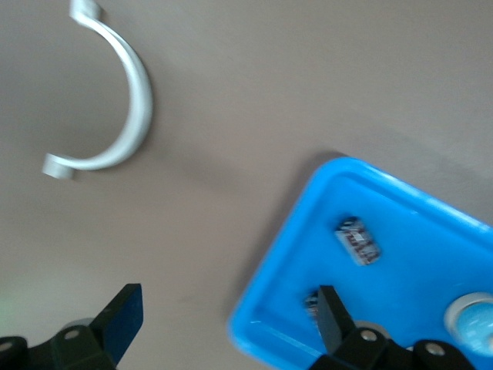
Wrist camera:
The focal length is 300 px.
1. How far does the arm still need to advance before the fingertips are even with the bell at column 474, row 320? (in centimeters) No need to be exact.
15 cm
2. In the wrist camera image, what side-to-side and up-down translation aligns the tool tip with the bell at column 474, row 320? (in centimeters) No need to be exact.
25 cm right, 9 cm down
